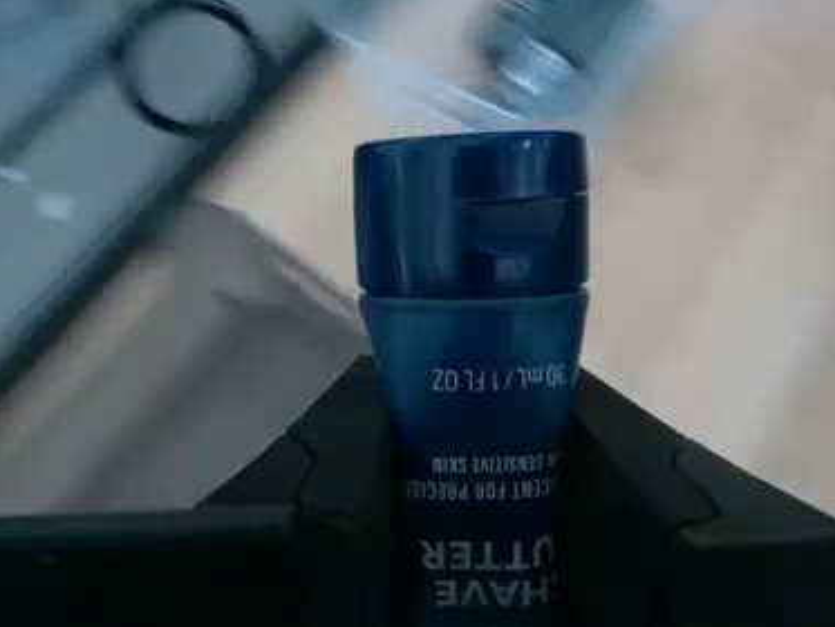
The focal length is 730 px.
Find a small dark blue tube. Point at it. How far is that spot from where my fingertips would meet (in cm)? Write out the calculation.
Where the fingertips would meet: pixel (463, 371), depth ~ 11.0 cm
Small dark blue tube: pixel (471, 200), depth ~ 7.4 cm
Forward = object depth - fingertip depth = 7.4 - 11.0 = -3.6 cm
Right of the fingertips ~ -0.2 cm
Down from the fingertips ~ -2.4 cm
Total distance = sqrt(forward**2 + right**2 + down**2) = sqrt((-3.6)**2 + (-0.2)**2 + (-2.4)**2) = 4.3 cm
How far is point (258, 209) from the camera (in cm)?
40.7
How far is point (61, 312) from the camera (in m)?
0.397
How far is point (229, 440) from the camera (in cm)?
34.8
